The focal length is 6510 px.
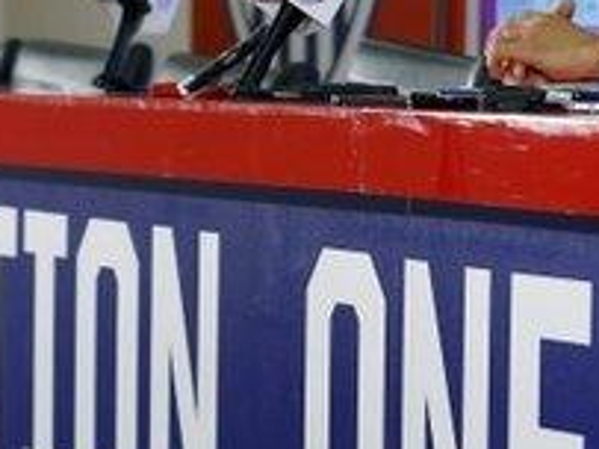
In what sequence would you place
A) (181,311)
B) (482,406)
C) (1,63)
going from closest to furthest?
(482,406) → (181,311) → (1,63)

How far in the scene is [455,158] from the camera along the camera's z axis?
5.43 metres

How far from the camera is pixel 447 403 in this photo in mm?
5466

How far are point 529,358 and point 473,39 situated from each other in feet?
29.7

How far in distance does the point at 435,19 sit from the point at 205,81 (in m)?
7.58

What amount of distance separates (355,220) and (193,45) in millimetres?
10986

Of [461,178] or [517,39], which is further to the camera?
[517,39]

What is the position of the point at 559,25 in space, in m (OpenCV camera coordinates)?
(0.27, -0.21, 6.83)

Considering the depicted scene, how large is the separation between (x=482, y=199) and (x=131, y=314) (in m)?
1.18

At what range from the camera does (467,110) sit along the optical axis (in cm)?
557

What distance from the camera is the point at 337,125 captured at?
5.78 metres

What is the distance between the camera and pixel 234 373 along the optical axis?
6.13m

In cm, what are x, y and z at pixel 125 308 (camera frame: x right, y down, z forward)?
(-17, 8, 651)

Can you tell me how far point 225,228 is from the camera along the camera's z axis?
20.2 ft

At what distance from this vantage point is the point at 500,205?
5306 millimetres

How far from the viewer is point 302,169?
590cm

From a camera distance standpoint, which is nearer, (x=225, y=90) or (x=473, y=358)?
(x=473, y=358)

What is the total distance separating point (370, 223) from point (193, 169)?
589 millimetres

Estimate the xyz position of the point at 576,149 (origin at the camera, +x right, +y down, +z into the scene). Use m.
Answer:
(0.22, -0.06, 5.13)

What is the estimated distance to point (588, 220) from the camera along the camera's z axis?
512cm

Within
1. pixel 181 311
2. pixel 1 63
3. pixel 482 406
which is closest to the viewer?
pixel 482 406

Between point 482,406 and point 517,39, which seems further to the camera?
point 517,39

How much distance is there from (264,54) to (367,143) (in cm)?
107
